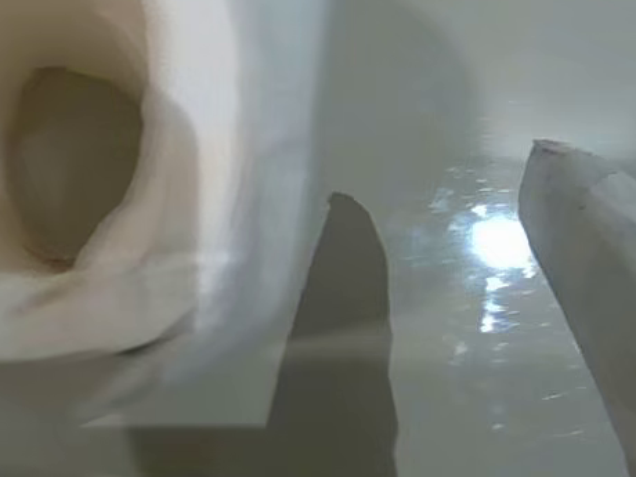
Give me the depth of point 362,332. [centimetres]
Maybe 19.7 cm.

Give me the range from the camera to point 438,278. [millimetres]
Around 198 mm.

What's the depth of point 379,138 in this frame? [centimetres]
Its depth is about 19.8 cm.

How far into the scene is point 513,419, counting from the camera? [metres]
Its depth is about 0.198 m.

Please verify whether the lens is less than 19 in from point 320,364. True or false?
True

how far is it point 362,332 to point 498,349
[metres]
That's roughly 0.027 m.

